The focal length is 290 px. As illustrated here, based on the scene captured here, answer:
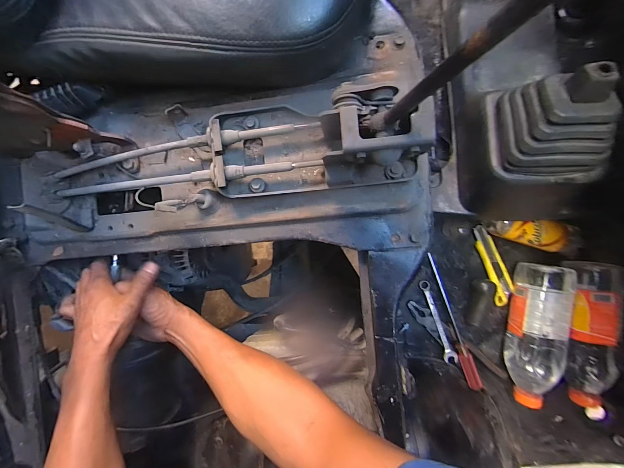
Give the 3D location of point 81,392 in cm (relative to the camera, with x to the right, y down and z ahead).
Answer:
(-24.9, 17.2, 31.0)

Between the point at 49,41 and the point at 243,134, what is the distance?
0.740ft

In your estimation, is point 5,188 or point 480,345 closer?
point 5,188

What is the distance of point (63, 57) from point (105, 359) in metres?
0.345

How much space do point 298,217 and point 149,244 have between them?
0.671 feet

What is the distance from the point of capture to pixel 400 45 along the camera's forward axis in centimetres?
33.5

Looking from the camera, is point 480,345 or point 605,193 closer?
point 605,193

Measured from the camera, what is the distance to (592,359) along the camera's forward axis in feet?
1.582

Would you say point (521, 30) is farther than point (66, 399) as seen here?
Yes

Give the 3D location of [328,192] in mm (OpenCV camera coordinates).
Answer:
(20, -50, 343)

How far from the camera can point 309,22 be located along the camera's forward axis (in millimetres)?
271

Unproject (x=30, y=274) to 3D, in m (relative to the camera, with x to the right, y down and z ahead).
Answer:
(-0.415, 0.060, 0.423)

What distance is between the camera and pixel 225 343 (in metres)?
0.387

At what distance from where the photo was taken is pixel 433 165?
0.470 m

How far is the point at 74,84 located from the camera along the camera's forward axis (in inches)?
13.61

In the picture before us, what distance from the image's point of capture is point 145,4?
11.09 inches

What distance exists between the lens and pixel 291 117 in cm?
34.3

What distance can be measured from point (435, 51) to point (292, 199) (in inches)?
16.89

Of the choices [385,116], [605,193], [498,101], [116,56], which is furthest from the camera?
[605,193]

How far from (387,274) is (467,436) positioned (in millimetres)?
327

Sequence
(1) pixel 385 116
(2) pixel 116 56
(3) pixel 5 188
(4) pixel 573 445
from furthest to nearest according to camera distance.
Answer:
(4) pixel 573 445 > (3) pixel 5 188 > (2) pixel 116 56 > (1) pixel 385 116

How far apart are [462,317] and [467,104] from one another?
0.378 metres

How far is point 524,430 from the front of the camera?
548 millimetres
